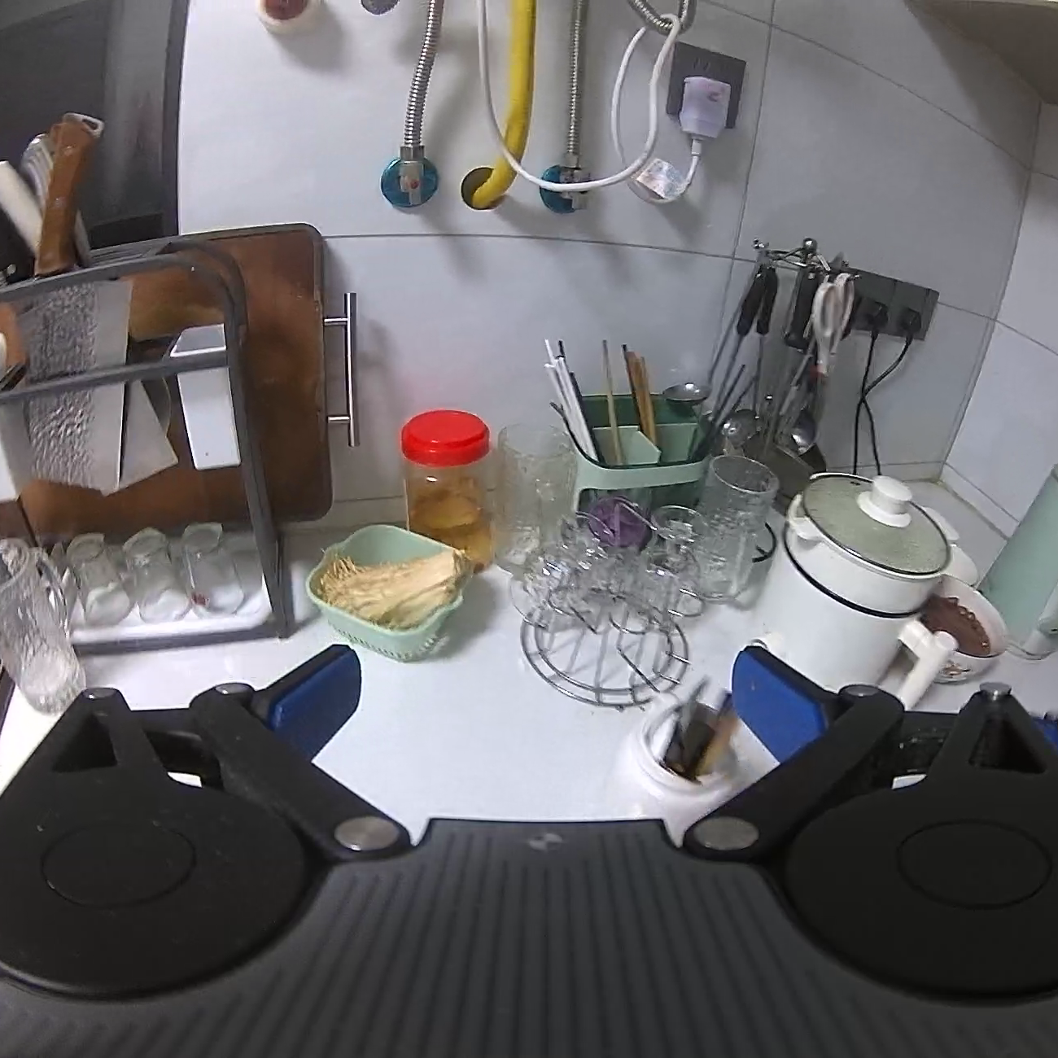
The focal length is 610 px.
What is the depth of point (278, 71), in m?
0.407
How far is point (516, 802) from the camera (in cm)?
44.6
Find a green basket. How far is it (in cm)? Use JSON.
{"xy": [375, 545], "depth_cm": 61.9}
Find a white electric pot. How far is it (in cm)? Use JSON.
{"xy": [859, 563], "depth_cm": 47.2}
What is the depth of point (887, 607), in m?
0.480
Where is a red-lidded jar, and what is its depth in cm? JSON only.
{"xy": [443, 446], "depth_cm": 58.5}
